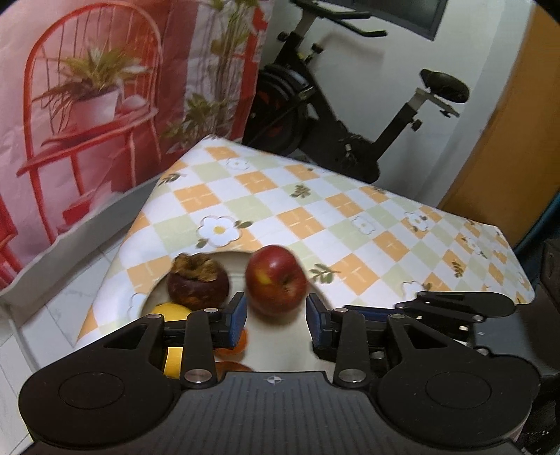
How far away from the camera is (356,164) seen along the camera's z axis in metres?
1.072

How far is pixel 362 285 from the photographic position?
0.322 m

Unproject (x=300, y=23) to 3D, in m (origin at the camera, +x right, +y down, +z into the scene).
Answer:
(0.100, -0.892, 0.822)

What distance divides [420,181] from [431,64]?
24.33 inches

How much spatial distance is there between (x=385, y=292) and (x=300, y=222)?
15.6 cm

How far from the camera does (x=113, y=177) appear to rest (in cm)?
64.9

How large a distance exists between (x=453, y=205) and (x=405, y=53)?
0.798 meters

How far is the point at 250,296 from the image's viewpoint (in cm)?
23.6

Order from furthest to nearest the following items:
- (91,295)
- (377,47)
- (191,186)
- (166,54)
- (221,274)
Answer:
(377,47) → (91,295) → (166,54) → (191,186) → (221,274)

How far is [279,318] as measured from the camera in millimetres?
258

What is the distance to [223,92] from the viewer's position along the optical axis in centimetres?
85.7

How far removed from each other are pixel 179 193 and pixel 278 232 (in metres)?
0.156

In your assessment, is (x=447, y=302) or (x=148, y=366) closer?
(x=148, y=366)

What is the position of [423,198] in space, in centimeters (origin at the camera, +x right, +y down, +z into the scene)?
(77.2, -20.1, 121.6)

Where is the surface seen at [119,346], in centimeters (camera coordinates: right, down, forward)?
(-5.7, 4.0, 7.7)

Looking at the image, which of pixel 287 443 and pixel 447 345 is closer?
pixel 287 443

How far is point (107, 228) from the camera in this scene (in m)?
0.727

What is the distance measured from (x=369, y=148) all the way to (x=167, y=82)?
31.76 inches

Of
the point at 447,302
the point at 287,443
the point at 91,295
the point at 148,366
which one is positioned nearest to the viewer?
the point at 287,443

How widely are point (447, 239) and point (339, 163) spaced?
751mm

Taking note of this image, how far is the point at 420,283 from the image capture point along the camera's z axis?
1.154ft

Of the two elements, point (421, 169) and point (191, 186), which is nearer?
point (191, 186)

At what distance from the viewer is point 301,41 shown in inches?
34.77
